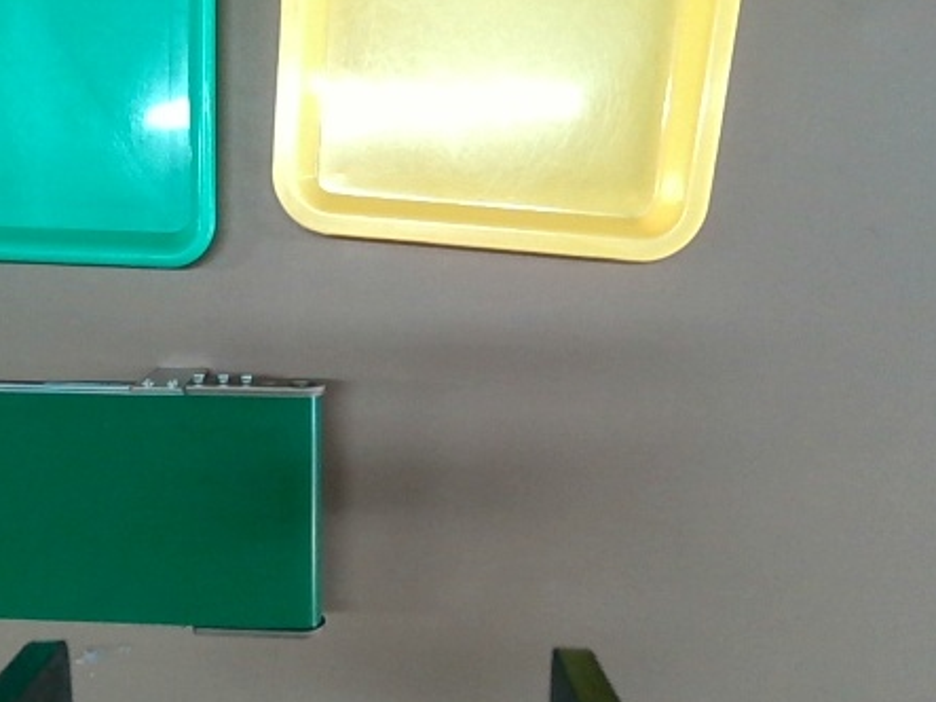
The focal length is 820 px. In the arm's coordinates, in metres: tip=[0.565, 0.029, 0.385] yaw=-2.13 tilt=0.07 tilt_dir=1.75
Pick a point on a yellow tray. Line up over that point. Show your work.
Yellow tray: at (506, 49)
Spot straight below the gripper: (382, 363)
Error right in the image ≈ 0.079 m
Error up in the image ≈ 0.197 m
Image right, in the arm's axes = (cos(yaw), sin(yaw)) = (cos(-2.13), sin(-2.13)) = (-0.531, -0.848)
Image up, in the arm's axes = (-sin(yaw), cos(yaw)) = (0.848, -0.531)
Move = error right × image right + error up × image up = 0.079 × (-0.531, -0.848) + 0.197 × (0.848, -0.531) = (0.125, -0.172) m
Goal = tip + move = (0.565, 0.029) + (0.125, -0.172) = (0.690, -0.143) m
Distance to move = √(0.125² + (-0.172)²) = 0.213 m
Lined up already (within 0.02 m)? 0.213 ≥ 0.02, so no
